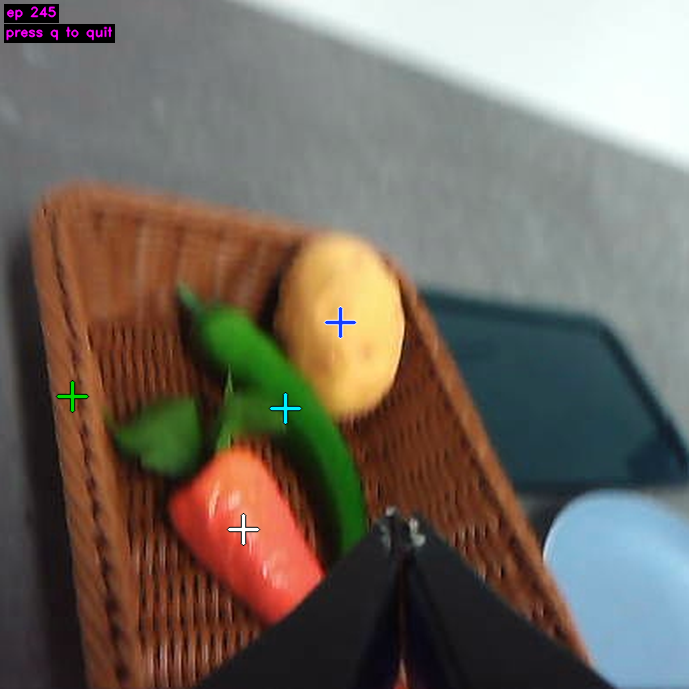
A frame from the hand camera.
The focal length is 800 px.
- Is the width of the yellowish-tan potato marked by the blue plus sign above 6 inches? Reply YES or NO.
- NO
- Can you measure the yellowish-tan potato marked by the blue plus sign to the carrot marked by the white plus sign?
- Roughly 4.5 inches in a straight line.
